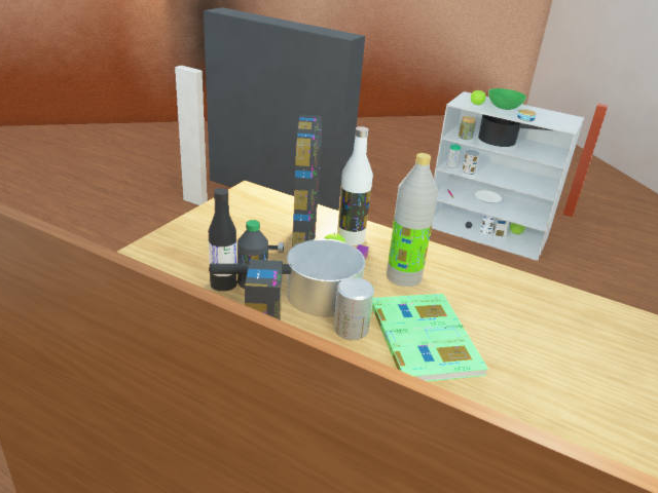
Which has more distance from the camera: point column 636, row 486 or the pot at column 313, row 265? Answer in a sentence. It would be the pot at column 313, row 265.
How far off is the bottle at column 356, row 192 from the pot at column 313, row 265, in meters? Tell me briefly. ~0.22 m
which is nearer, the bottle at column 356, row 192 or the book at column 427, row 338
Answer in a sentence. The nearer one is the book.
